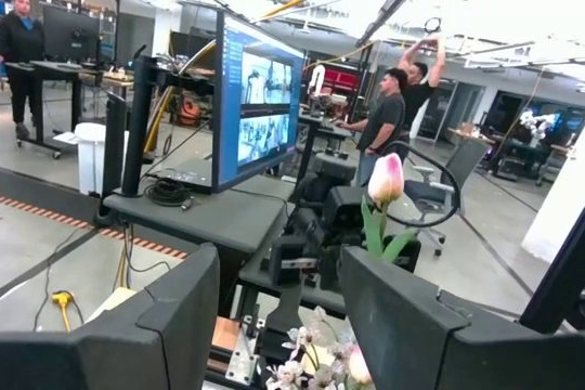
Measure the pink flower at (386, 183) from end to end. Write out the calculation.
Real span ≈ 4.6 cm
Edge pixels: (386, 156), (386, 203)
Apparent span = 203 - 156 = 47 px
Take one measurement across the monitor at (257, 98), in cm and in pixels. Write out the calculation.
Real span ≈ 41.5 cm
Edge pixels: (255, 175), (260, 30)
Apparent span = √((260 - 255)² + (175 - 30)²) = 145 px
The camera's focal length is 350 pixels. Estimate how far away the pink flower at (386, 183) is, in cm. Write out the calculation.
Distance = focal length · real span / apparent span = 350 · 4.6 / 47 = 34.3 cm
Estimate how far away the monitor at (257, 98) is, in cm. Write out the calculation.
Distance = focal length · real span / apparent span = 350 · 41.5 / 145 = 100.2 cm
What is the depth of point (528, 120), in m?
5.132
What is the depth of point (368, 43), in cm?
500.4
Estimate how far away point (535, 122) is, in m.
5.116
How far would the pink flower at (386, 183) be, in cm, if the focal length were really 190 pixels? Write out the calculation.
Distance = focal length · real span / apparent span = 190 · 4.6 / 47 = 18.6 cm
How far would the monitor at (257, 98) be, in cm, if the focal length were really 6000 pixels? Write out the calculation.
Distance = focal length · real span / apparent span = 6000 · 41.5 / 145 = 1717.2 cm
